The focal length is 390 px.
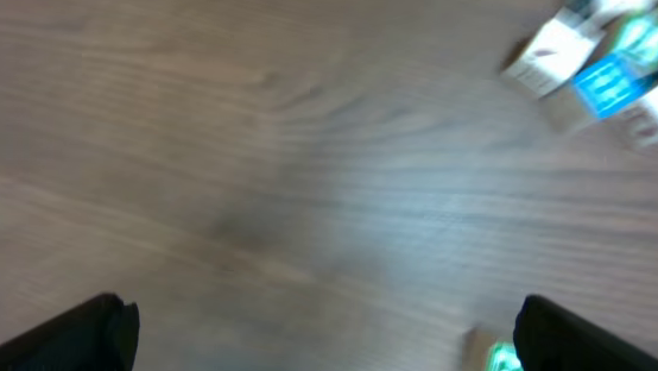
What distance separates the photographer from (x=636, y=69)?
0.24 meters

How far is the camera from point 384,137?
264 millimetres

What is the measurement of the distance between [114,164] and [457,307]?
25.2 cm

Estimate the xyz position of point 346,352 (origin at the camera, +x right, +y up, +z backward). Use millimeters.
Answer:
(11, -107, -248)

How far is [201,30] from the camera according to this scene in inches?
10.82

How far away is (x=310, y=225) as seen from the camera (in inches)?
10.15

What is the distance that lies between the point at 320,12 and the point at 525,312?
244 mm

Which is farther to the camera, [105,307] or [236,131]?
[236,131]

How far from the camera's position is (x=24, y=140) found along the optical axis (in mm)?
267

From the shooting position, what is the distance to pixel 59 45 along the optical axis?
10.81 inches

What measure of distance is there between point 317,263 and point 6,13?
0.30 m

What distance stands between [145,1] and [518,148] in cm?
28.6

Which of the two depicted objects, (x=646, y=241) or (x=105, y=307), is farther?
(x=646, y=241)

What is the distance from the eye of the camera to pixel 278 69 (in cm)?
27.1

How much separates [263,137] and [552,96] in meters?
0.19

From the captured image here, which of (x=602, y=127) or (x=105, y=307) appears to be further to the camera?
(x=602, y=127)

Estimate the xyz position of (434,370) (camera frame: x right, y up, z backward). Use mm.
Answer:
(66, -117, -247)

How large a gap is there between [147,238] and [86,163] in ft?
0.23

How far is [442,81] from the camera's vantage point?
26.9 cm

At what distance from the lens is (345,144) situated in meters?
0.26

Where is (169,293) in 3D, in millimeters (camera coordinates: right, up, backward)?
(-107, -72, -253)
